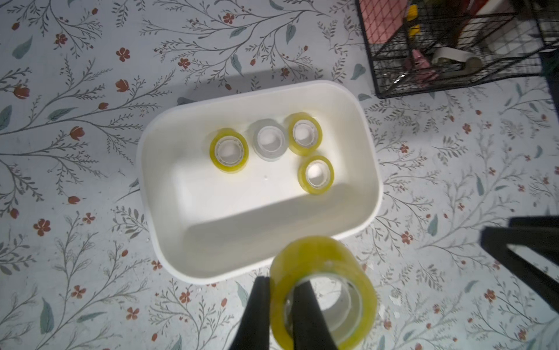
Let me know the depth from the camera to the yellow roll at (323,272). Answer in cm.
Approximately 8.4 centimetres.

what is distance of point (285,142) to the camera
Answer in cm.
Depth: 25.5 centimetres.

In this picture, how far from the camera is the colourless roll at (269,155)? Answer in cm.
The depth is 25.1 centimetres.

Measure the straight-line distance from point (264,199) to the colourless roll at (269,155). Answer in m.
Roughly 0.055 metres in a straight line.

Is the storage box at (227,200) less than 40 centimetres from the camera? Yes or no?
yes

